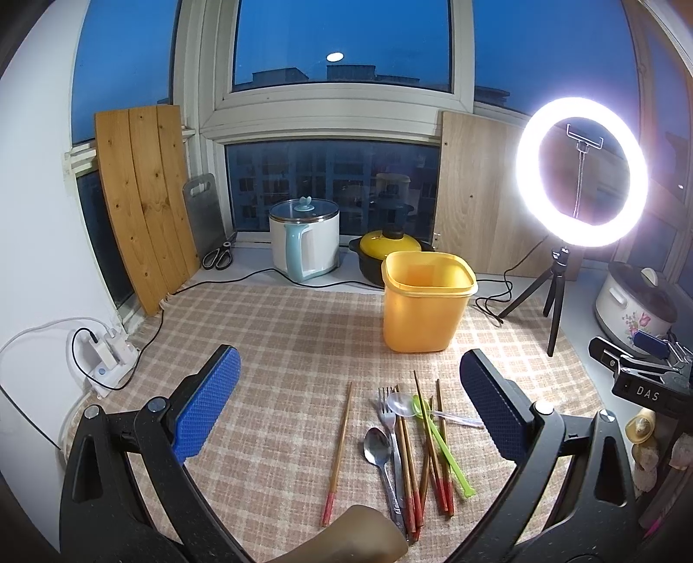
> Do you know how wide the kettle is in cm?
Approximately 16.2 centimeters.
> Which one is deeper in the image, the green plastic spoon at pixel 449,458 or the kettle?
The kettle.
> Does the empty yellow tub or the checked cloth sit farther from the camera?
The checked cloth.
> Which is farther from the spot the photo was taken from, the metal spoon at pixel 378,446 or the tripod?
The tripod.
